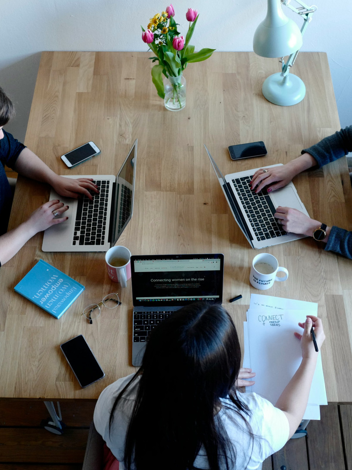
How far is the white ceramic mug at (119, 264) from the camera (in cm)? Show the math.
Edge pixels: (121, 246), (121, 287)
True size ≈ 12.5 cm
Apparent size = 287 - 246 = 41 px
Focal length ≈ 520 px
Distance from the camera = focal length × true size / apparent size = 520 × 12.5 / 41 = 158.5 cm
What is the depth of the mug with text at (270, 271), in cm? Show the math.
Edge pixels: (250, 272), (288, 272)
True size ≈ 11.5 cm
Apparent size = 288 - 250 = 38 px
Distance from the camera = focal length × true size / apparent size = 520 × 11.5 / 38 = 157.4 cm
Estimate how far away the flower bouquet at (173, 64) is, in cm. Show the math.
Edge pixels: (170, 4), (170, 110)
True size ≈ 37.6 cm
Apparent size = 110 - 4 = 106 px
Distance from the camera = focal length × true size / apparent size = 520 × 37.6 / 106 = 184.5 cm
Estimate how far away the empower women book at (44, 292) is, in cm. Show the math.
Edge pixels: (27, 273), (72, 303)
True size ≈ 16.4 cm
Apparent size = √((72 - 27)² + (303 - 273)²) = 54 px
Distance from the camera = focal length × true size / apparent size = 520 × 16.4 / 54 = 157.9 cm
